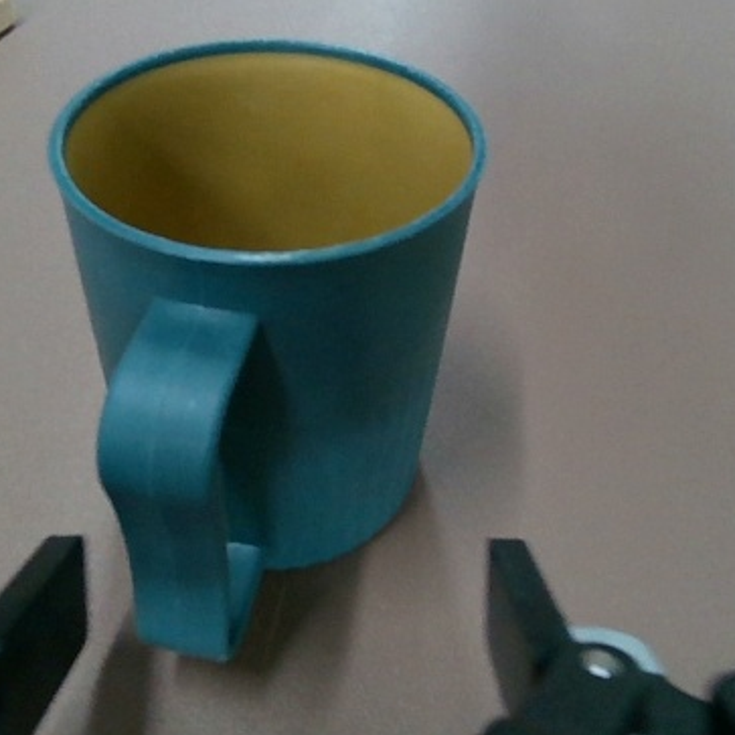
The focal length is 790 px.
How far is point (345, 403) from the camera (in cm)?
14.1
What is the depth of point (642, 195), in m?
0.307
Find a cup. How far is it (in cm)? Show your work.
Position in the image: (266, 193)
Edge pixels: (250, 42), (330, 558)
Size in pixels = sqrt((330 - 250)^2 + (558 - 42)^2) = 522 px
True size ≈ 11.6 cm
Depth = focal length * true size / size in pixels = 790 * 11.6 / 522 = 17.6 cm
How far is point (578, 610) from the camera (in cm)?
17.2
